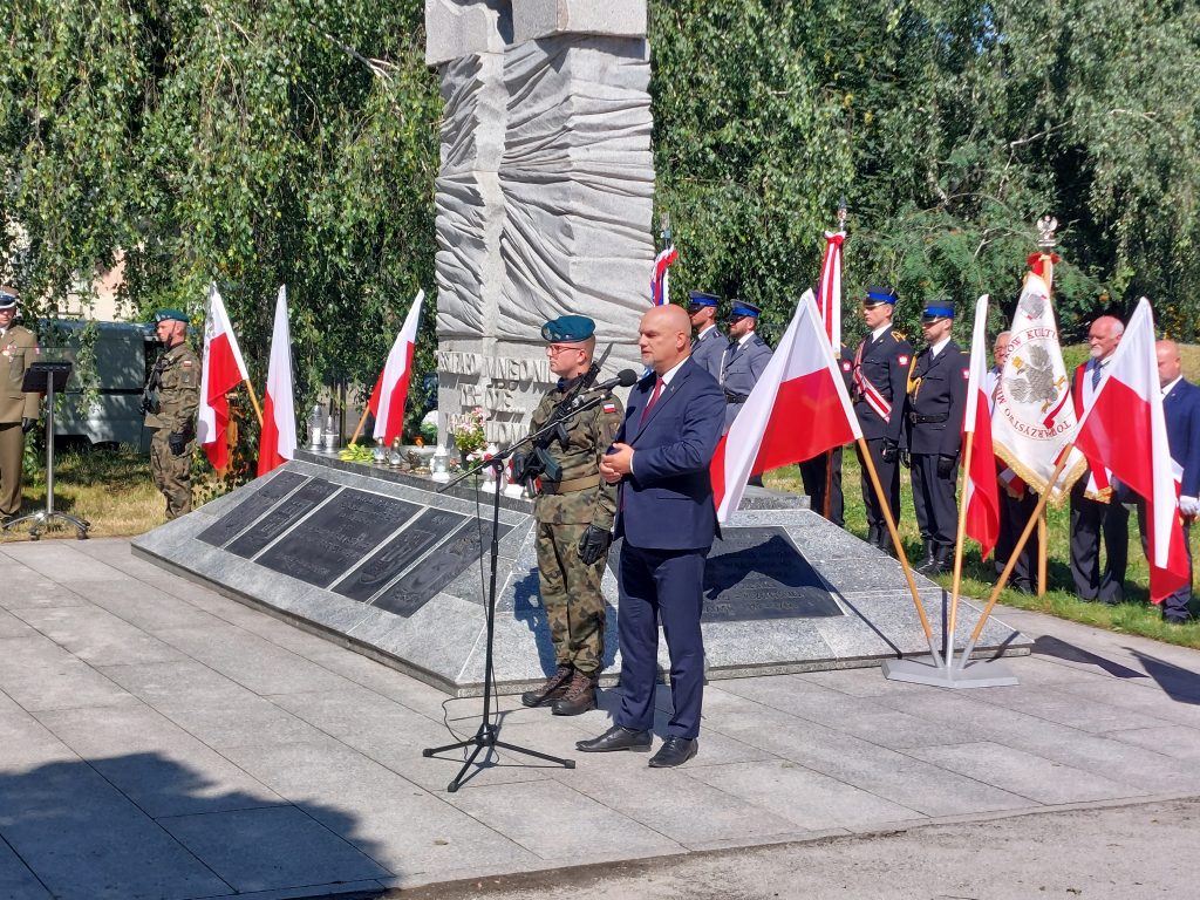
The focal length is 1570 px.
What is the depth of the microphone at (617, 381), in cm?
620.7
